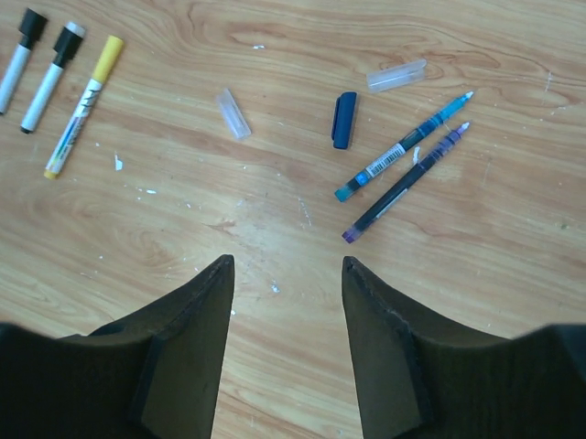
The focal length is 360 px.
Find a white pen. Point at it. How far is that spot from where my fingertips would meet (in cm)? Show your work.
Where the fingertips would meet: at (275, 264), depth ≈ 14.9 cm
White pen: at (71, 36), depth ≈ 31.2 cm
Ahead = object depth - fingertip depth = 31.2 - 14.9 = 16.3 cm
Right of the fingertips ≈ -18.7 cm
Down from the fingertips ≈ -18.0 cm
Straight-line distance = √(ahead² + right² + down²) = √(16.3² + (-18.7)² + (-18.0)²) = 30.6 cm
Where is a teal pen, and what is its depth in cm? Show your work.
Pixel: (428, 127)
Edges: (338, 197), (472, 91)
Size in the image = √((472 - 338)² + (197 - 91)²) = 171 px
Physical size ≈ 12.0 cm
Distance = focal length · physical size / size in the image = 360 · 12.0 / 171 = 25.3 cm
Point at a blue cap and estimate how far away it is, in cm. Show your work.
Pixel: (346, 101)
Edges: (339, 148), (347, 92)
Size in the image = √((347 - 339)² + (148 - 92)²) = 57 px
Physical size ≈ 4.2 cm
Distance = focal length · physical size / size in the image = 360 · 4.2 / 57 = 26.5 cm
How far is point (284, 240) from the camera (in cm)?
28.5
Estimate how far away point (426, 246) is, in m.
0.26
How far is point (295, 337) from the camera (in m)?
0.28
